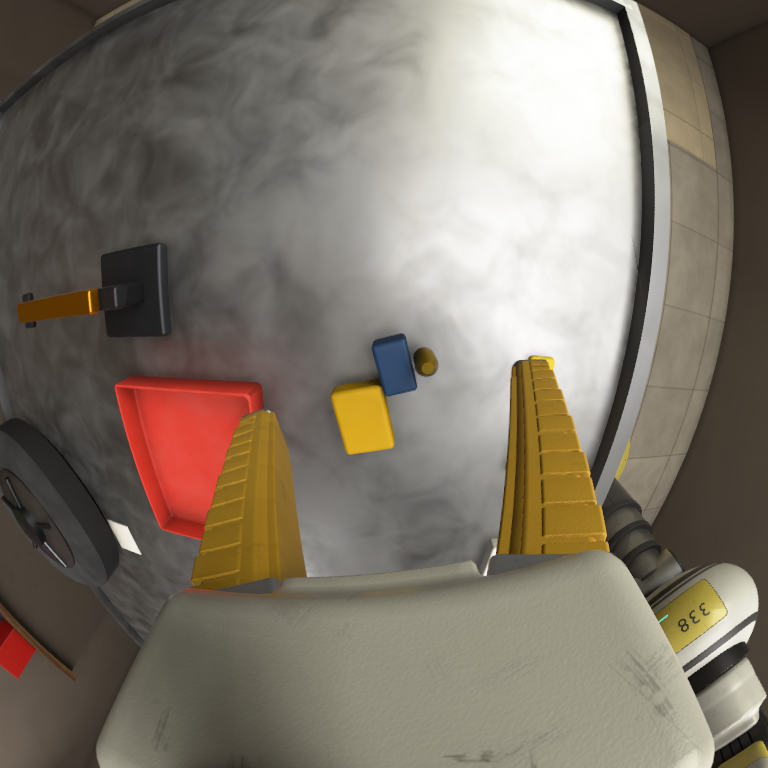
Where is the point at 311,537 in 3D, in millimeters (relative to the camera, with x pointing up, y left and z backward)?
(-163, 77, -324)

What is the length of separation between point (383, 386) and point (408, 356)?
28mm

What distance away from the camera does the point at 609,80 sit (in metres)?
0.157

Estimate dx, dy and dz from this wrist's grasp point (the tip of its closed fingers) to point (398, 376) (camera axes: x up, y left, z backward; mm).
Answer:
(18, -5, -68)

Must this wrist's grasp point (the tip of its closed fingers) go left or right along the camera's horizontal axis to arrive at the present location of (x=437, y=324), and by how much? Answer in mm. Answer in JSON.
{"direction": "right", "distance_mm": 35}

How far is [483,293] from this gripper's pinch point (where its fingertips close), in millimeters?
125

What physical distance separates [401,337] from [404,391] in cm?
3.9

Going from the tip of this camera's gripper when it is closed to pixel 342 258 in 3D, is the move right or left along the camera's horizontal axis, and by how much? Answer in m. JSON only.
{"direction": "left", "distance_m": 0.035}

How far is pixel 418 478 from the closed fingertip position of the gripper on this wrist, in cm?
14.6

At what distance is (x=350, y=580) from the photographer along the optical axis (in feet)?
0.173

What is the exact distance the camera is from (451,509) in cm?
30.5

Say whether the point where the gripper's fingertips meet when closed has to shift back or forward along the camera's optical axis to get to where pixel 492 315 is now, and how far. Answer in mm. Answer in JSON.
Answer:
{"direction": "forward", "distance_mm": 72}

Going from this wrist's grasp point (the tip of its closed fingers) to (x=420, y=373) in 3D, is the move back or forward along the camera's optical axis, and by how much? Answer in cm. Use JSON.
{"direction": "forward", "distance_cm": 5.5}

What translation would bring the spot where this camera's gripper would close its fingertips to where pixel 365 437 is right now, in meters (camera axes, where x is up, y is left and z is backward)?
(-0.028, 0.020, -0.088)

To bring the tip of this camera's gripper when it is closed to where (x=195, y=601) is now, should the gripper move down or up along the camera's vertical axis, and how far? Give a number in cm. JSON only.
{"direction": "down", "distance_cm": 2.6}

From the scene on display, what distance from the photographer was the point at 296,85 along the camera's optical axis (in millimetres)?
179

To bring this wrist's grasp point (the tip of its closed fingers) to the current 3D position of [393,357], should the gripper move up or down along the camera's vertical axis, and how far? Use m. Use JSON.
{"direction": "up", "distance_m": 0.031}

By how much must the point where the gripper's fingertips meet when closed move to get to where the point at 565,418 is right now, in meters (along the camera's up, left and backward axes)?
(0.002, -0.052, 0.073)

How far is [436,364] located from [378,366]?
0.135ft

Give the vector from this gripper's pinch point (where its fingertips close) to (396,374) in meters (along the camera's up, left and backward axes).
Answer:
(0.020, -0.004, -0.068)
